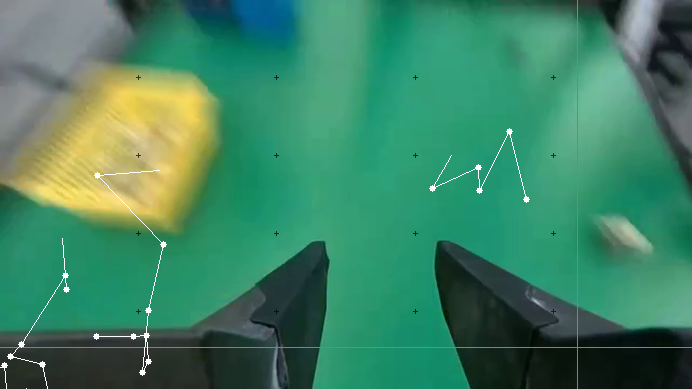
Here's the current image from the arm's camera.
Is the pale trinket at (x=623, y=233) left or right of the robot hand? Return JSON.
{"value": "right"}

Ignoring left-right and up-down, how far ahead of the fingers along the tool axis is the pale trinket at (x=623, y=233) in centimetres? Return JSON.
{"value_cm": 21.1}

